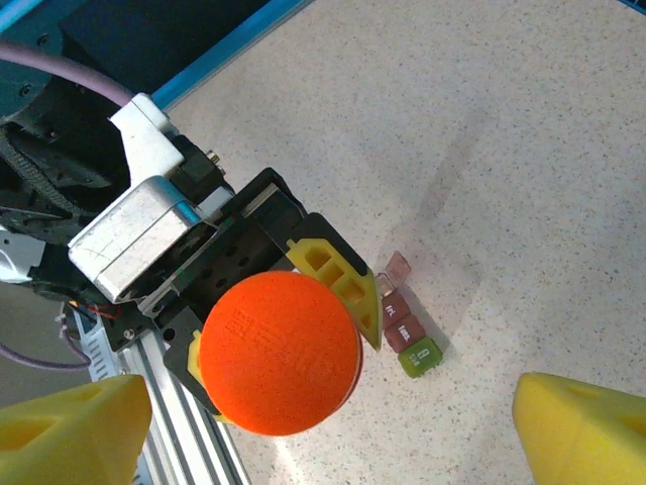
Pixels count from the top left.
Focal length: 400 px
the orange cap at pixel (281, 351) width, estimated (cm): 4.9
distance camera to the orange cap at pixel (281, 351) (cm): 12.0
